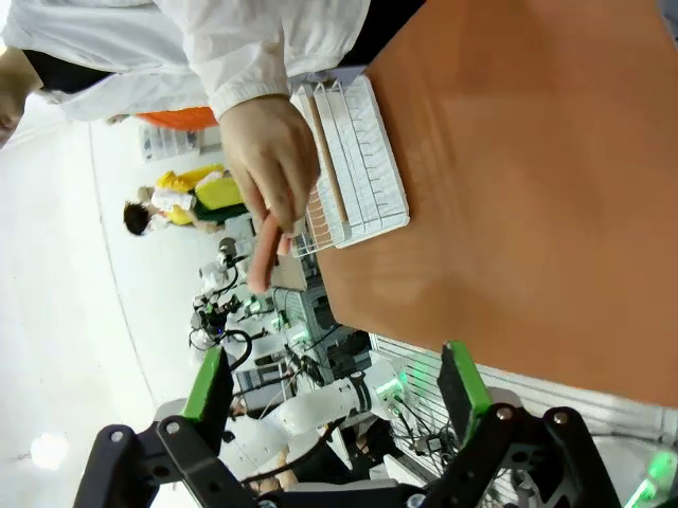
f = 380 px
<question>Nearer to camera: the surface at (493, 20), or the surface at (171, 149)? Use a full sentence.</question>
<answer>Comparing how far the surface at (493, 20) and the surface at (171, 149) are from the camera, the nearer is the surface at (493, 20).</answer>
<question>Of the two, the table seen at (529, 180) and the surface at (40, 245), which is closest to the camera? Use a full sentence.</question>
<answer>When the table seen at (529, 180) and the surface at (40, 245) are compared by distance to the camera, the closer is the table seen at (529, 180).</answer>
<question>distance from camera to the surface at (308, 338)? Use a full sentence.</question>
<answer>The depth of the surface at (308, 338) is 2.25 m.</answer>
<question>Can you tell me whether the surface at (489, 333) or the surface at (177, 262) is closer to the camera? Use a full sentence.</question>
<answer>Out of the surface at (489, 333) and the surface at (177, 262), closest to the camera is the surface at (489, 333).</answer>
